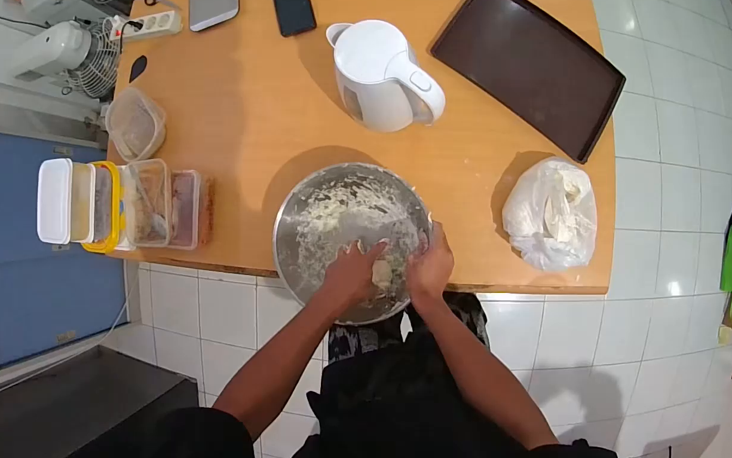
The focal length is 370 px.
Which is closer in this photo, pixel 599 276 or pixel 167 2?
pixel 599 276

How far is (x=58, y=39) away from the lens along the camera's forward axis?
0.799 metres

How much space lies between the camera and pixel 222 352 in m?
1.596

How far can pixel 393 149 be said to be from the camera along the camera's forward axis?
26.86 inches

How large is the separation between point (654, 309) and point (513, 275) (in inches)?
47.77

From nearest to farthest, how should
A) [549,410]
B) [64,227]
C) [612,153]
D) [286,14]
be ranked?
[64,227] < [612,153] < [286,14] < [549,410]

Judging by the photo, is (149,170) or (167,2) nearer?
(149,170)

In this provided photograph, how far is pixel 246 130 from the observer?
28.16 inches

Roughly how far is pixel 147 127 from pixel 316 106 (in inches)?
15.00

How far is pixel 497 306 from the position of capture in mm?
1381

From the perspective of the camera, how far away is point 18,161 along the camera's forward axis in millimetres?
1071

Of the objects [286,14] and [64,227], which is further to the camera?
[286,14]

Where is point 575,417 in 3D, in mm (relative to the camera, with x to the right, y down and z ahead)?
(982, 854, 1327)

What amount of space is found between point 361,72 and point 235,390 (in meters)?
0.453

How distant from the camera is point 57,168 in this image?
46.6 centimetres

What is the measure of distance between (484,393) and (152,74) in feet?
3.076

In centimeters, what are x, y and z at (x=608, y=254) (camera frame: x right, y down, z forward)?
(49.7, 5.3, 63.0)

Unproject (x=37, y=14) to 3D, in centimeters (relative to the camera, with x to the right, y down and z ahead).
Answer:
(-133.7, -90.4, 85.9)

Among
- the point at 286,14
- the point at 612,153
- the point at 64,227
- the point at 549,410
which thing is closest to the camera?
the point at 64,227

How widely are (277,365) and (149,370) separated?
1622mm

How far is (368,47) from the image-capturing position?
0.473 m

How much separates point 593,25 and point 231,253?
3.097ft

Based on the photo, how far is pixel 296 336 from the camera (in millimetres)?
472
